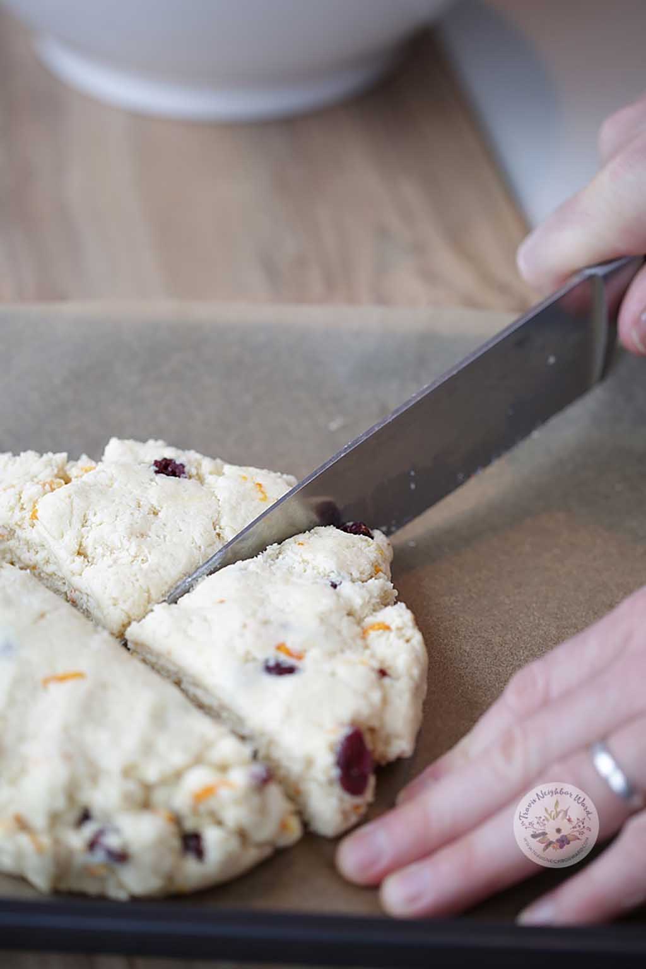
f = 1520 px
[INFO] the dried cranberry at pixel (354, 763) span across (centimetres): 0.8
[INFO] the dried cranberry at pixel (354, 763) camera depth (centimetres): 35.2
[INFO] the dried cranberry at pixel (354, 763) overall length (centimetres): 1.6
